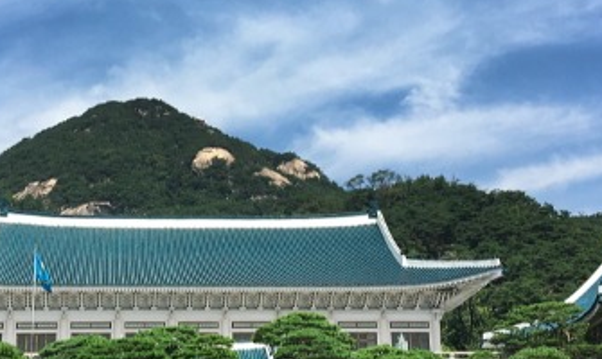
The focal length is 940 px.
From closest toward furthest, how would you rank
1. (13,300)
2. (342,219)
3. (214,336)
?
(214,336) → (13,300) → (342,219)

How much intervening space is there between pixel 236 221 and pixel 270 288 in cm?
1045

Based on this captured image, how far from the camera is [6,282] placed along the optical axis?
51.4 m

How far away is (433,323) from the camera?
56804 millimetres

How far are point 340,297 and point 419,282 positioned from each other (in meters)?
4.65

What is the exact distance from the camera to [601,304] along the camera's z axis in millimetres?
51279

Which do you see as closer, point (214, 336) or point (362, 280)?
point (214, 336)

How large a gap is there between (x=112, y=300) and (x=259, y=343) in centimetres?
918

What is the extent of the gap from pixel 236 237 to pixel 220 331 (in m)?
8.11

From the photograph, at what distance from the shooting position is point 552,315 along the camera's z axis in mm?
49548

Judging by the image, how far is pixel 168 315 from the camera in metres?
54.6

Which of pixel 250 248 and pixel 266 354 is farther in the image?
pixel 250 248

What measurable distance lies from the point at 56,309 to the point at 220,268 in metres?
10.0

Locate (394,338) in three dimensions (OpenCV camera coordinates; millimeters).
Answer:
(5522, 9500, 56437)

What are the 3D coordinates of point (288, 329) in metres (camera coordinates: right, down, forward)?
(-0.61, 7.14, 44.47)

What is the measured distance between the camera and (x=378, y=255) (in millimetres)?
59091

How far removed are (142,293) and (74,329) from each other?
4.58 metres

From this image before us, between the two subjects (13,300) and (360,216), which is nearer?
(13,300)

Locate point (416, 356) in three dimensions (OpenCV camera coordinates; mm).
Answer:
(5135, 7981, 42678)

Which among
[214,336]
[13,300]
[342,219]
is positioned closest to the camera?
[214,336]

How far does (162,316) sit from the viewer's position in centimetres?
5443

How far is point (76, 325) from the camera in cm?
5340

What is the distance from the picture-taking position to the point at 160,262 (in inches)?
2218
